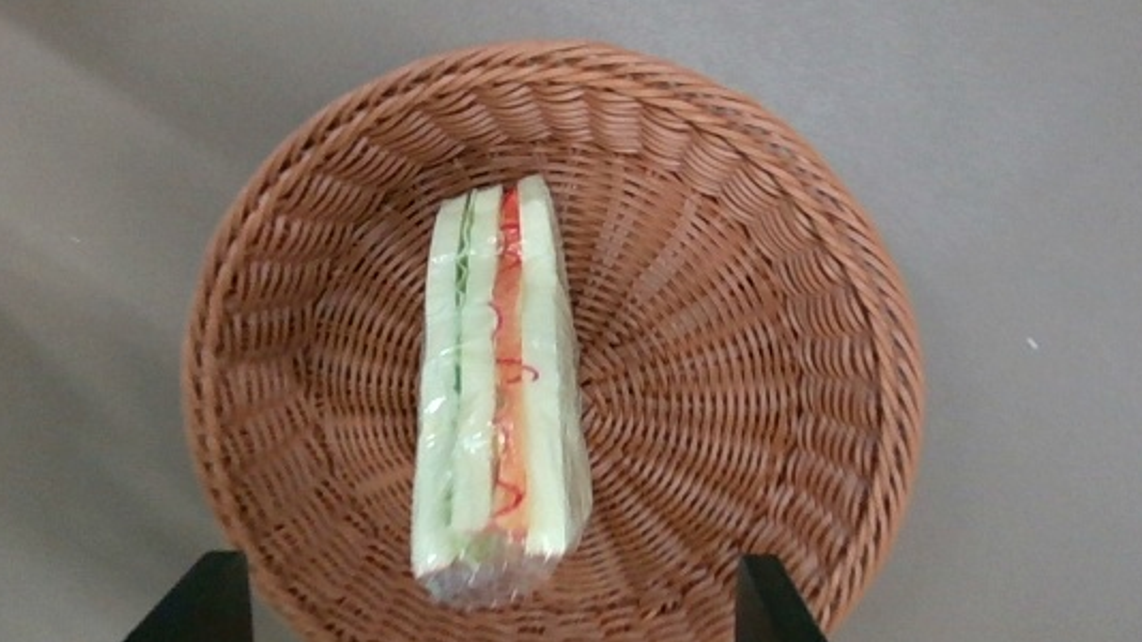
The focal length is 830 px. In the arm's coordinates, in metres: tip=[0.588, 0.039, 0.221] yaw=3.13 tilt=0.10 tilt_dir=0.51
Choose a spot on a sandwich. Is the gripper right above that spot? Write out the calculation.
Sandwich: at (497, 392)
Going straight down, the gripper lands at: (554, 378)
Error right in the picture ≈ -0.019 m
Error up in the picture ≈ -0.004 m
Picture right, in the arm's axes = (cos(yaw), sin(yaw)) = (cos(3.13), sin(3.13)) = (-1.000, 0.012)
Picture up, in the arm's axes = (-sin(yaw), cos(yaw)) = (-0.012, -1.000)
Move = error right × picture right + error up × picture up = -0.019 × (-1.000, 0.012) + (-0.004) × (-0.012, -1.000) = (0.019, 0.004) m
New position = tip + move = (0.588, 0.039) + (0.019, 0.004) = (0.607, 0.043) m
Length of the move = √(0.019² + 0.004²) = 0.019 m
Lined up (within 0.02 m)? 0.019 < 0.02, so yes
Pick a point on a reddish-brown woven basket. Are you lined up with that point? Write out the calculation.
Reddish-brown woven basket: at (730, 313)
Going straight down, the gripper lands at: (554, 378)
Error right in the picture ≈ 0.068 m
Error up in the picture ≈ 0.004 m
Picture right, in the arm's axes = (cos(yaw), sin(yaw)) = (cos(3.13), sin(3.13)) = (-1.000, 0.012)
Picture up, in the arm's axes = (-sin(yaw), cos(yaw)) = (-0.012, -1.000)
Move = error right × picture right + error up × picture up = 0.068 × (-1.000, 0.012) + 0.004 × (-0.012, -1.000) = (-0.068, -0.003) m
New position = tip + move = (0.588, 0.039) + (-0.068, -0.003) = (0.520, 0.036) m
Length of the move = √((-0.068)² + (-0.003)²) = 0.068 m
Lined up (within 0.02 m)? 0.068 ≥ 0.02, so no
